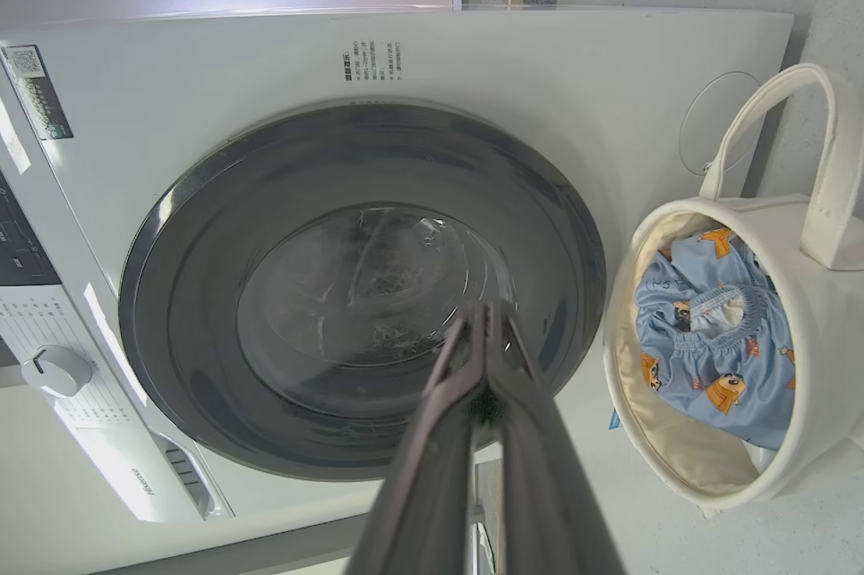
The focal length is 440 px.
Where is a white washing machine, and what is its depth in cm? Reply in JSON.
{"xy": [229, 191], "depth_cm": 35.9}
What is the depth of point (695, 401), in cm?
44.5
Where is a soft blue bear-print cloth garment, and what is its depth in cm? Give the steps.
Location: (719, 370)
Endpoints: (702, 233), (727, 431)
Size in the image = sqrt((727 - 702)**2 + (431 - 233)**2) = 200 px
Real size ~ 19.1 cm
Distance = focal length * real size / size in the image = 440 * 19.1 / 200 = 42.0 cm
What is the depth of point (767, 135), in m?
0.507
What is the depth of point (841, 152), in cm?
28.2
